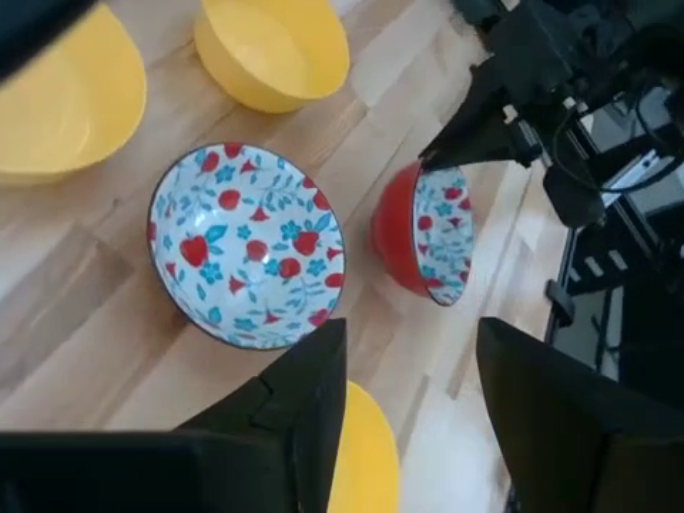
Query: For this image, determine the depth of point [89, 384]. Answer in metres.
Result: Around 0.245 m.
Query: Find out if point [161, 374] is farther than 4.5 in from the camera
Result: Yes.
